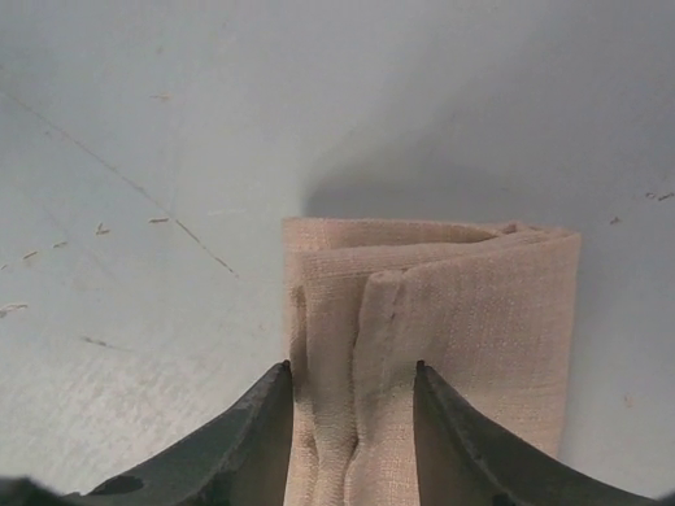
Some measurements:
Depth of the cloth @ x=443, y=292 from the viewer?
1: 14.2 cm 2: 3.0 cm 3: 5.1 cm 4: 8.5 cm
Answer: 1
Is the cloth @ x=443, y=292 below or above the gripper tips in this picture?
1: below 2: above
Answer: 2
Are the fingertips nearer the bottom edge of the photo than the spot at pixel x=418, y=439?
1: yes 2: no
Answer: 2
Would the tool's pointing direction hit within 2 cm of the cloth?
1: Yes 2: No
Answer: 2
